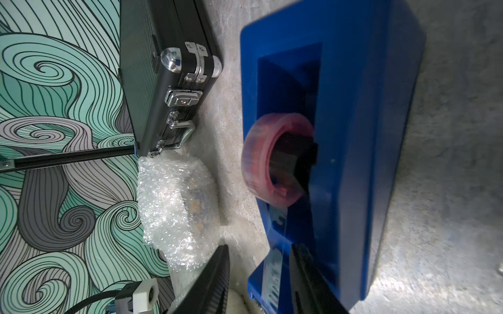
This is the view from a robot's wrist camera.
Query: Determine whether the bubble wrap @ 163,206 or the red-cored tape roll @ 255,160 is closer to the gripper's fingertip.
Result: the red-cored tape roll
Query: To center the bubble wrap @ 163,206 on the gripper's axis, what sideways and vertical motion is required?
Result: left 11.6 cm, down 6.4 cm
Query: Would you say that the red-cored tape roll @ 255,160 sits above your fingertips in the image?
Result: yes
